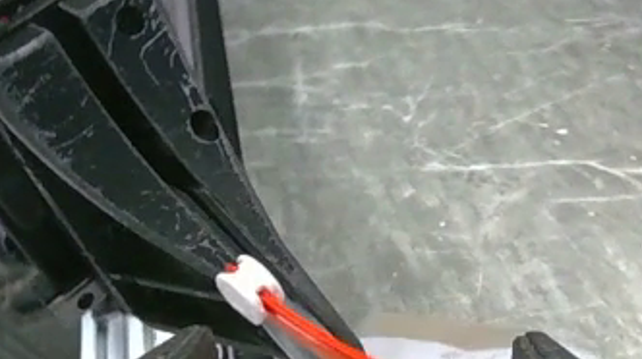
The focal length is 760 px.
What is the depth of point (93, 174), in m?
0.191
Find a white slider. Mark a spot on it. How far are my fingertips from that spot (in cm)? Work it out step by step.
Where the fingertips would meet: at (377, 335), depth ≈ 14.9 cm
White slider: at (244, 278), depth ≈ 19.0 cm
Ahead = object depth - fingertip depth = 19.0 - 14.9 = 4.1 cm
Right of the fingertips ≈ -3.4 cm
Down from the fingertips ≈ -0.9 cm
Distance = √(ahead² + right² + down²) = √(4.1² + (-3.4)² + (-0.9)²) = 5.4 cm
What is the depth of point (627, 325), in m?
0.413
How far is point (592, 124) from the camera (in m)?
0.492
